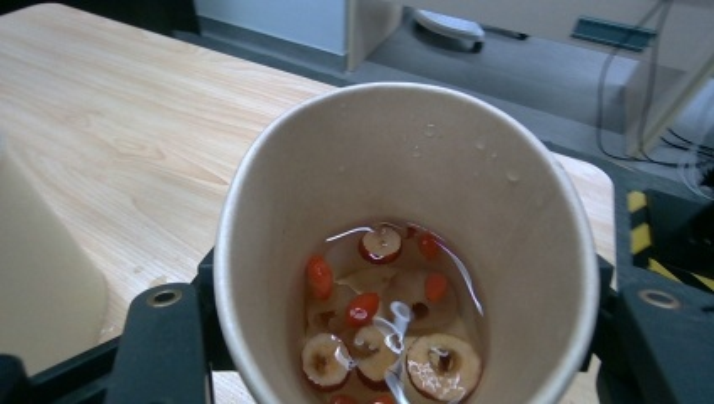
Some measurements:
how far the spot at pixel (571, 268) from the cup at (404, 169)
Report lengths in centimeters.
~6.3 cm

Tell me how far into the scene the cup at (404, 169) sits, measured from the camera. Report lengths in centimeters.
~12.5 cm

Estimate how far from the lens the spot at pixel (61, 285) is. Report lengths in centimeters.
~19.1 cm

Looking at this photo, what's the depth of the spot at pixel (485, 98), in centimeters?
~152.2 cm

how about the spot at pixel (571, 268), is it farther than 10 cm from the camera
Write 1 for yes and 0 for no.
0

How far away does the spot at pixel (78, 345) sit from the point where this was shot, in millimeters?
~207 mm

